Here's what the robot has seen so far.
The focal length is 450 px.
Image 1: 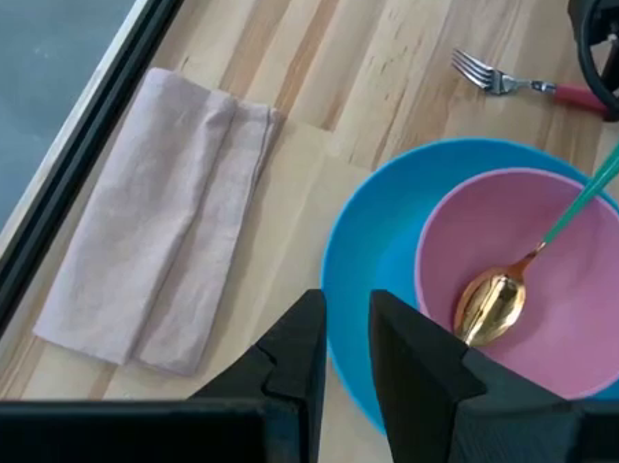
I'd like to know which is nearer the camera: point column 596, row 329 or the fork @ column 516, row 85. point column 596, row 329
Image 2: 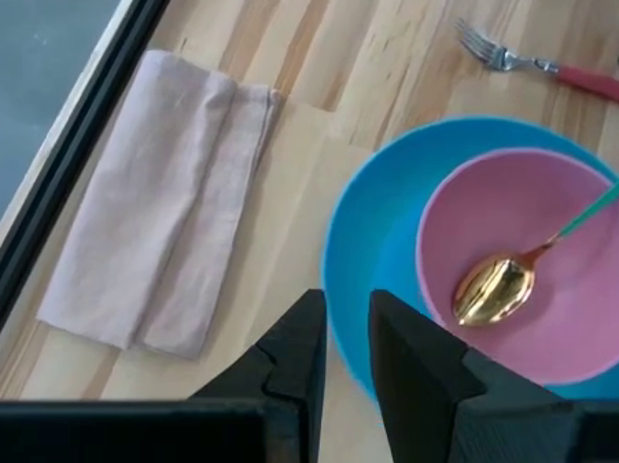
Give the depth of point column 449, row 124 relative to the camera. 351 millimeters
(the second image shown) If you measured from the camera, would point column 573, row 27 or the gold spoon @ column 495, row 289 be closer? the gold spoon @ column 495, row 289
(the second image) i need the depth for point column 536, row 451 42 millimeters
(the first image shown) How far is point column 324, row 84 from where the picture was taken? 412 millimeters
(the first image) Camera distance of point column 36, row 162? 1307 millimeters
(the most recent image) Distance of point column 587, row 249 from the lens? 318 millimeters
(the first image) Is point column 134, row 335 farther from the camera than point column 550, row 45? no
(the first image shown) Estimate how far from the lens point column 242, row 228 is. 373 millimeters
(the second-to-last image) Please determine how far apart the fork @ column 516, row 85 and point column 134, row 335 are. 395 millimeters
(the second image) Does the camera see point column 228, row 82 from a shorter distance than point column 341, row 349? no
